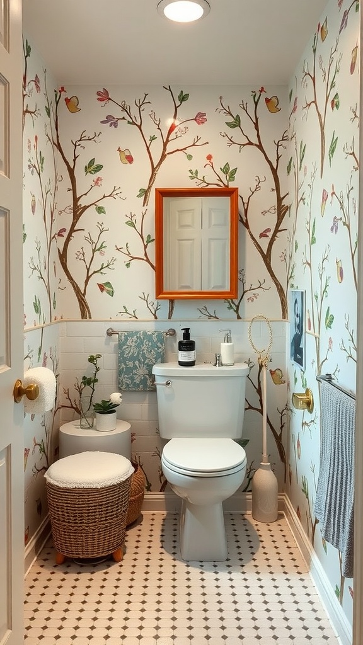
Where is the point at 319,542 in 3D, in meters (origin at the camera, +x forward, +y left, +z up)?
(2.17, -0.57, -0.92)

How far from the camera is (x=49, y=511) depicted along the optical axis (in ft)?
7.66

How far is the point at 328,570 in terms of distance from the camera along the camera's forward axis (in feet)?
6.63

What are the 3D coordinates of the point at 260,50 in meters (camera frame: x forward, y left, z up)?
(2.41, -0.37, 1.26)

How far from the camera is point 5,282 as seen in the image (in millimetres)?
1288

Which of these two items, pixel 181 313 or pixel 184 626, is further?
pixel 181 313

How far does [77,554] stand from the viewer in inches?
90.0

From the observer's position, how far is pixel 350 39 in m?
1.76

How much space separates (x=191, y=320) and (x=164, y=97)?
1211 millimetres

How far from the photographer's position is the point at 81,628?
1.91m

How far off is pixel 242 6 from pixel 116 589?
239 centimetres

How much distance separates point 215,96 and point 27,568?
251 centimetres

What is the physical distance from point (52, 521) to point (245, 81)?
7.84 ft

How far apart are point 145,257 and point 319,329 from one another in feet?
3.66

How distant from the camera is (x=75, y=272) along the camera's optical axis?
113 inches

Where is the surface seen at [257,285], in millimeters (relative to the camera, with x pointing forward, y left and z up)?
(2871, -418, 203)

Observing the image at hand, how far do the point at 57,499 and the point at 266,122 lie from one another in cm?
217

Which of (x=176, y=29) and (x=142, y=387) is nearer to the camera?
(x=176, y=29)

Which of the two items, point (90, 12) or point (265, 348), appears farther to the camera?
point (265, 348)

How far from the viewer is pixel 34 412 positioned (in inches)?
55.7

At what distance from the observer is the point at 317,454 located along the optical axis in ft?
7.23
